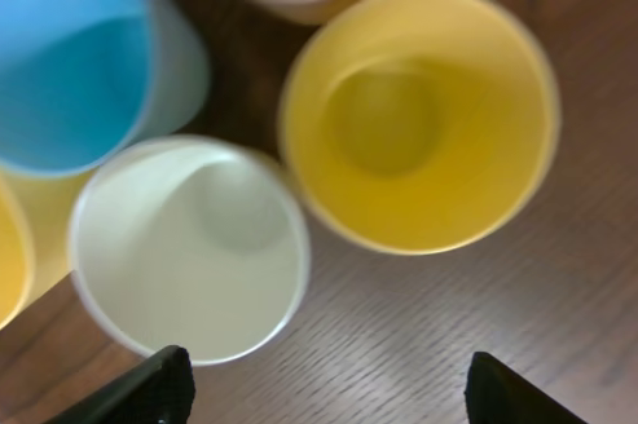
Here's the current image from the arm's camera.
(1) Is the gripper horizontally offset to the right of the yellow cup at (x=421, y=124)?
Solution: no
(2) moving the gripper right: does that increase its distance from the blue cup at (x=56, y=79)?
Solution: yes
